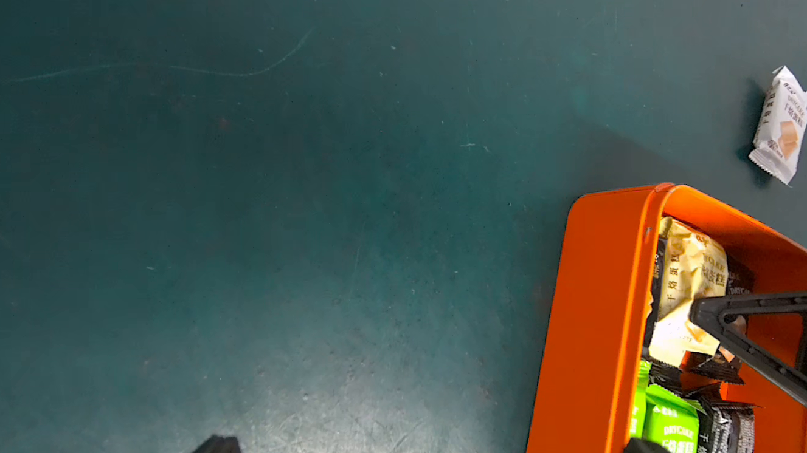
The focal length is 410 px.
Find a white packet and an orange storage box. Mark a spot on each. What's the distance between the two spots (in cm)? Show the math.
White packet: at (777, 143), depth ≈ 32.5 cm
Orange storage box: at (579, 436), depth ≈ 20.0 cm
Offset across the image ≈ 25.9 cm
Depth offset = 32.5 − 20.0 = 12.5 cm
Straight-line distance = √(offset across the image² + depth offset²) = √(25.9² + 12.5²) = 28.8 cm
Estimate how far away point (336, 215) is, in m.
0.185
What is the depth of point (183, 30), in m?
0.161
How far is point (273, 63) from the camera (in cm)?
17.5
